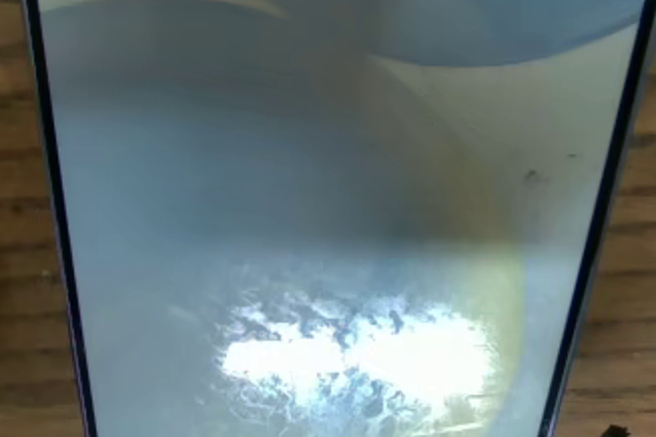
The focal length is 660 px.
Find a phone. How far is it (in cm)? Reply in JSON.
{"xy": [342, 47], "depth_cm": 7.8}
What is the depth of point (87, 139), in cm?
8.4
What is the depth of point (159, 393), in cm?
10.2
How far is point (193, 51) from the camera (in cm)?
7.9
